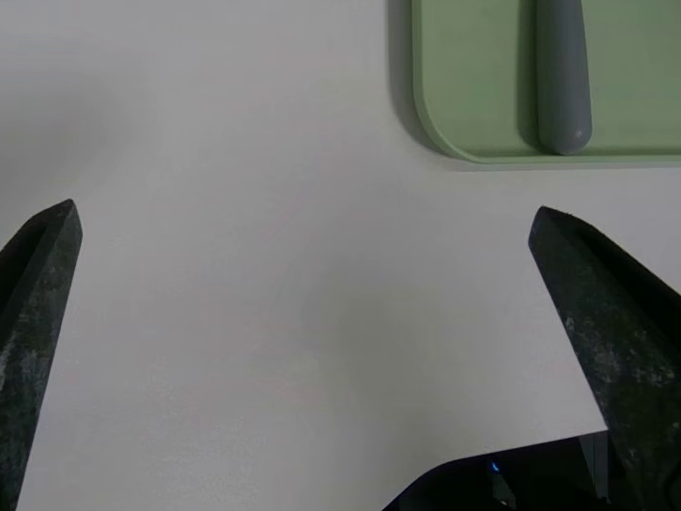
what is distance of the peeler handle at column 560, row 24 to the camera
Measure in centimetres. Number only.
28.8

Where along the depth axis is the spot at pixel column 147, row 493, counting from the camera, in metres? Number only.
0.239

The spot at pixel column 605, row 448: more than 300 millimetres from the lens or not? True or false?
true

